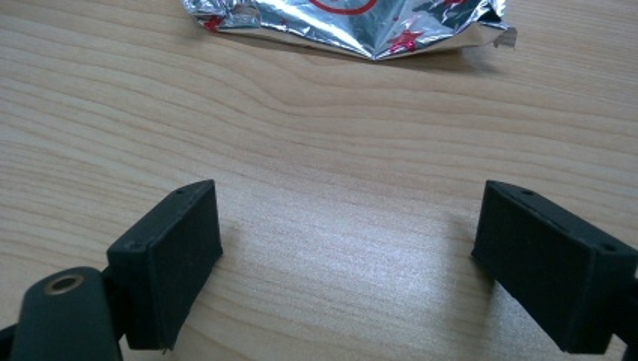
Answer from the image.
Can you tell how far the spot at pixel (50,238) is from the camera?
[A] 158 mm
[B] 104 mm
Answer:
[B]
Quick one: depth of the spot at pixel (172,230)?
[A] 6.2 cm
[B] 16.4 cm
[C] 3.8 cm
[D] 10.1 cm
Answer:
[A]
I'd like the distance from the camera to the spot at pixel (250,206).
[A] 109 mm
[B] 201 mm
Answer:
[A]
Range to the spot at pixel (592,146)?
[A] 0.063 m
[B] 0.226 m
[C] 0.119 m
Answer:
[C]
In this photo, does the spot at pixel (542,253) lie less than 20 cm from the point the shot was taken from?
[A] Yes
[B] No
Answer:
[A]
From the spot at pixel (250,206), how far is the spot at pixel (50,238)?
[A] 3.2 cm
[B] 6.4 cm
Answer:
[B]
